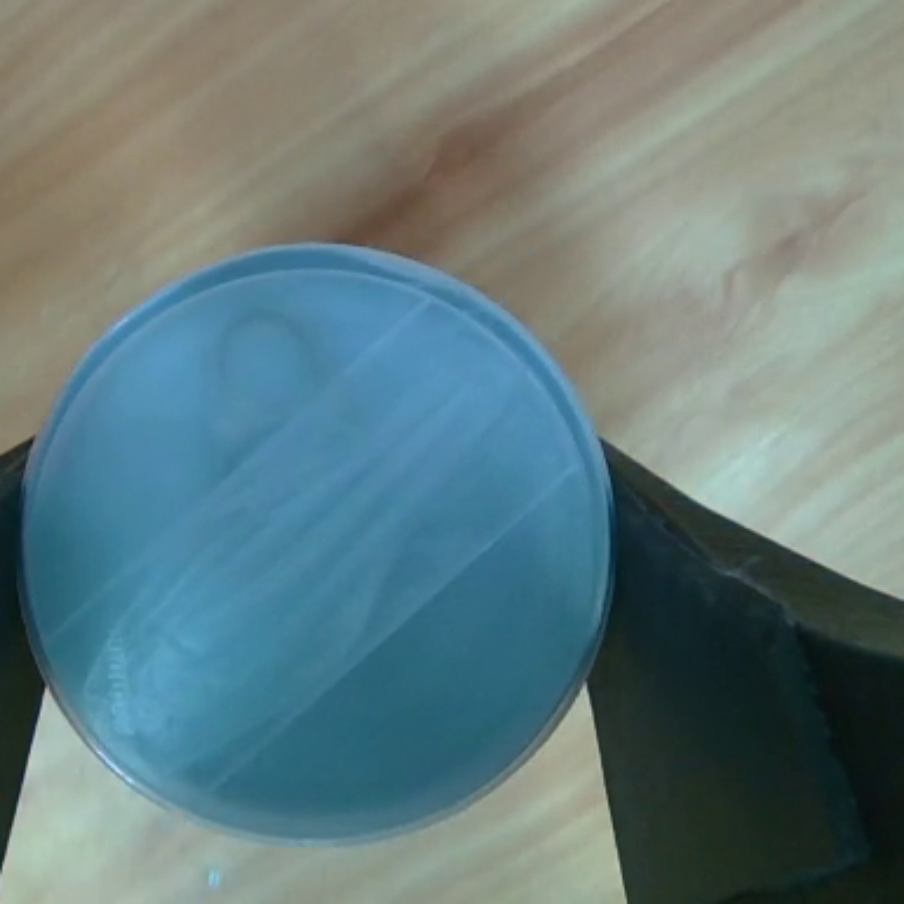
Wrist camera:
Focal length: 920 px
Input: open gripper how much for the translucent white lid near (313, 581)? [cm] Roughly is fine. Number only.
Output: 7
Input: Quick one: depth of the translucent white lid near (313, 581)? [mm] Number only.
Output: 106
